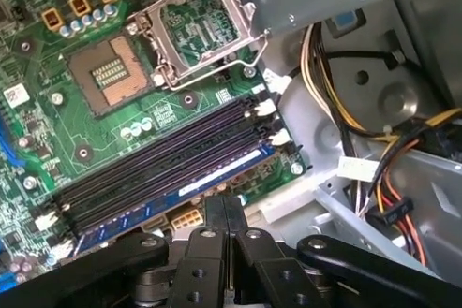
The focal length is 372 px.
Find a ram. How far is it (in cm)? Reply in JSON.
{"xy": [176, 192], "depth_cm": 22.2}
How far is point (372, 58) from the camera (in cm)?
25.4
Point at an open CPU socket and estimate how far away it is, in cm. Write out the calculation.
Position in the image: (113, 69)
Endpoints: (80, 88), (137, 58)
Size in pixels = sqrt((137 - 80)^2 + (88 - 58)^2) = 64 px
Actual size ≈ 3.9 cm
Distance = focal length * actual size / size in pixels = 372 * 3.9 / 64 = 22.7 cm
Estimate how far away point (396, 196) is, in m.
0.230
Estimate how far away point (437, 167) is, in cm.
18.7
